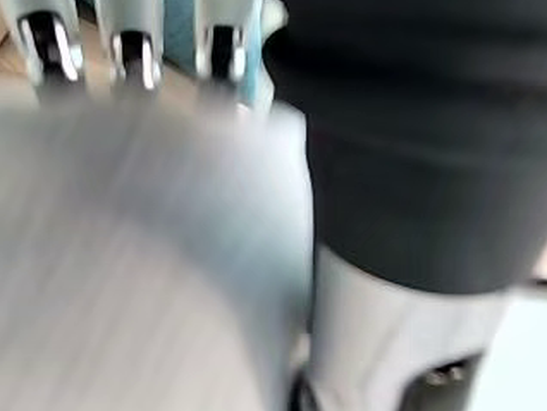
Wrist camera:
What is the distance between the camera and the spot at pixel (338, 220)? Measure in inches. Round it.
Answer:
It's about 3 in away.
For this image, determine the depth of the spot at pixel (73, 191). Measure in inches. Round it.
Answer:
About 4 in from the camera.
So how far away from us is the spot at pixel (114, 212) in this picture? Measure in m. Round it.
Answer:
0.11 m.
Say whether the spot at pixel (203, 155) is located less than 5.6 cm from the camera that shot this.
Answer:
nope
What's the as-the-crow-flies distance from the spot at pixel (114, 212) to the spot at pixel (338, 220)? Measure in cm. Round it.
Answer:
~6 cm
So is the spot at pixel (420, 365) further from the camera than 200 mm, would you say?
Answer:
nope
